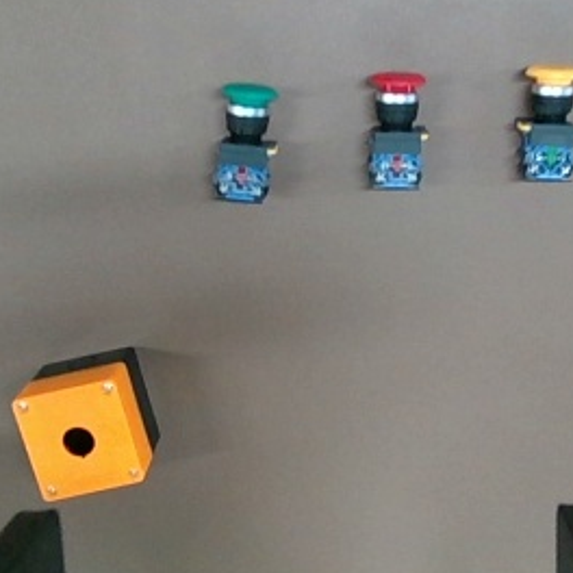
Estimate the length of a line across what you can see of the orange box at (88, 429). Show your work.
True span ≈ 9.2 cm
Edges: (68, 361), (105, 486)
Apparent span = √((105 − 68)² + (486 − 361)²) = 130 px
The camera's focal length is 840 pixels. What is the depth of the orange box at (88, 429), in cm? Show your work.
Distance from the camera = focal length × true span / apparent span = 840 × 9.2 / 130 = 59.4 cm
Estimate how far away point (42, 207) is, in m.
0.59
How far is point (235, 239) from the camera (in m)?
0.61
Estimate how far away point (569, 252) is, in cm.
61.9
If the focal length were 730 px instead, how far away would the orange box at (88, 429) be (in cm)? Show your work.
Distance from the camera = focal length × true span / apparent span = 730 × 9.2 / 130 = 51.7 cm
